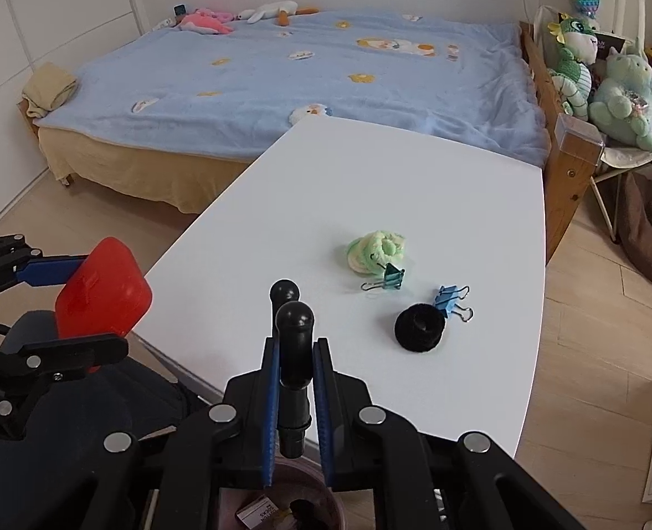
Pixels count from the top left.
- depth to the spot at pixel 515,232: 30 cm.
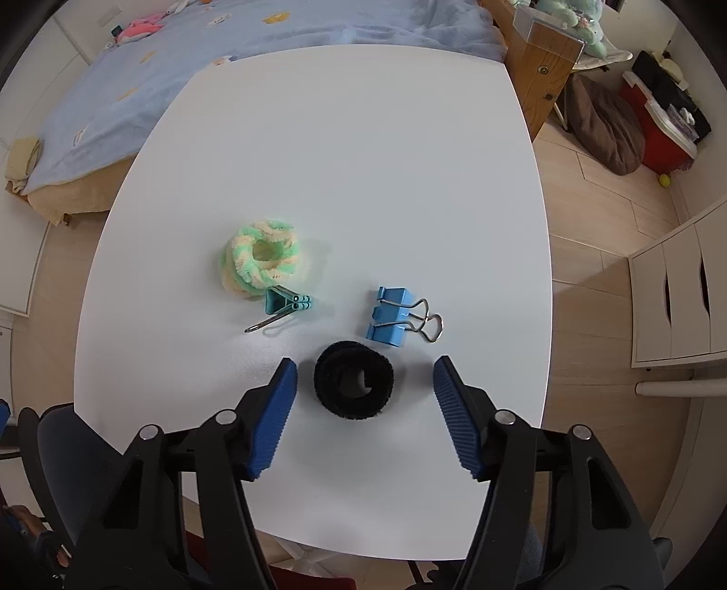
- depth to the spot at pixel 410,131: 16 cm.
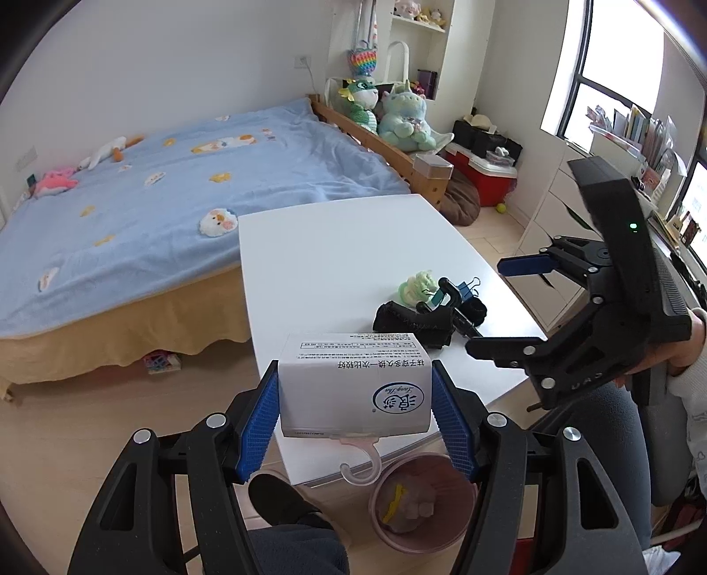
- depth to the spot at pixel 401,358: 11 cm.
